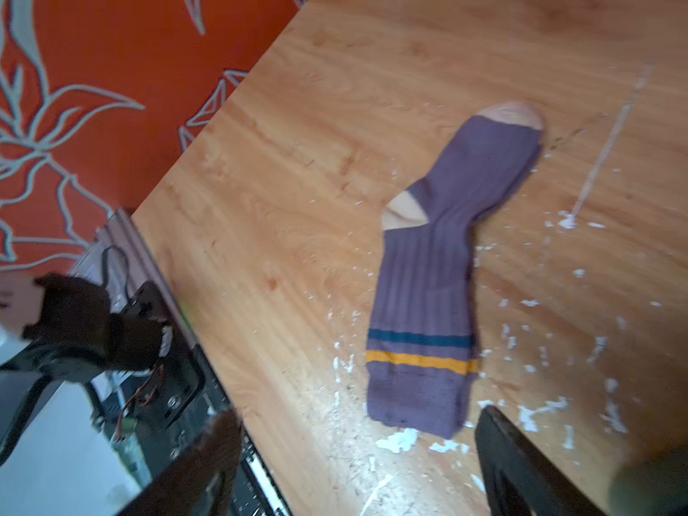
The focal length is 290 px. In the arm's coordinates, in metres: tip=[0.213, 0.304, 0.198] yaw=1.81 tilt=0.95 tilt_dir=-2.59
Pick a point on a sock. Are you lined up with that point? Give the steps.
Sock: pixel (423, 352)
Going straight down, the gripper lands at: (438, 404)
Offset right in the picture ≈ -0.009 m
Offset up in the picture ≈ 0.038 m
Picture right, in the arm's axes = (cos(yaw), sin(yaw)) = (cos(1.81), sin(1.81)) = (-0.237, 0.972)
Picture up, in the arm's axes = (-sin(yaw), cos(yaw)) = (-0.972, -0.237)
Move = offset right * picture right + offset up * picture up = -0.009 * (-0.237, 0.972) + 0.038 * (-0.972, -0.237) = (-0.035, -0.018) m
Goal = tip + move = (0.213, 0.304) + (-0.035, -0.018) = (0.178, 0.286) m
Distance to move = sqrt((-0.035)^2 + (-0.018)^2) = 0.039 m
Lined up (within 0.02 m)? 0.039 >= 0.02, so no
